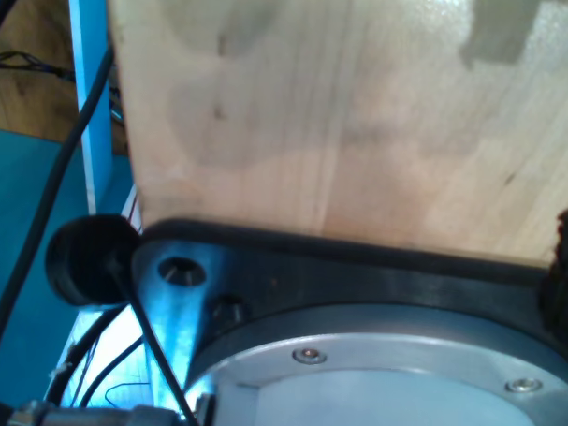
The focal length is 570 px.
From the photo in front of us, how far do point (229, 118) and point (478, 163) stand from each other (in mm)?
47

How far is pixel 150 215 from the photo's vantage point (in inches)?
5.02

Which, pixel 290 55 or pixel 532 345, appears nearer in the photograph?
pixel 290 55

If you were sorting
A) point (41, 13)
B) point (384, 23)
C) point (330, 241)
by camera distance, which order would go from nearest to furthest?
1. point (384, 23)
2. point (330, 241)
3. point (41, 13)

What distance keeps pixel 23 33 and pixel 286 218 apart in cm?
116.1

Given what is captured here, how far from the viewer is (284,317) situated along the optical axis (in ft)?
0.46

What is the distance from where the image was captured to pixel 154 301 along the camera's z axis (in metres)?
0.14

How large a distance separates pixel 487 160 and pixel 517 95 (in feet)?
0.05

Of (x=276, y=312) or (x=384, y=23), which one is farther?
(x=276, y=312)

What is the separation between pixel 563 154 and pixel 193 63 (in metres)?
0.07

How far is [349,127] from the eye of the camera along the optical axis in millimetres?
105

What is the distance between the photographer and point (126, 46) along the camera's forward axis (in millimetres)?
96

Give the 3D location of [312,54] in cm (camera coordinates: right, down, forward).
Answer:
(0.5, -2.6, 9.5)

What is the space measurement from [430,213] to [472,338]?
34 mm

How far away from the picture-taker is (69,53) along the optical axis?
44.70 inches

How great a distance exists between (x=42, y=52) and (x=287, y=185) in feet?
3.85

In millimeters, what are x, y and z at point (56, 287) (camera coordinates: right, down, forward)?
(-55, 18, 137)

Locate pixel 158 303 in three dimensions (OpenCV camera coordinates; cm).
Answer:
(-3.2, 2.3, 14.5)

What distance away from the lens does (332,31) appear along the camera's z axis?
9.1cm

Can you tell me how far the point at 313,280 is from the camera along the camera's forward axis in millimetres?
132

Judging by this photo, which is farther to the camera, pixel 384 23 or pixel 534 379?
pixel 534 379

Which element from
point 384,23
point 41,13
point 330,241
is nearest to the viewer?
point 384,23

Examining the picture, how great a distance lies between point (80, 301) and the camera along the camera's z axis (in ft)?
0.45
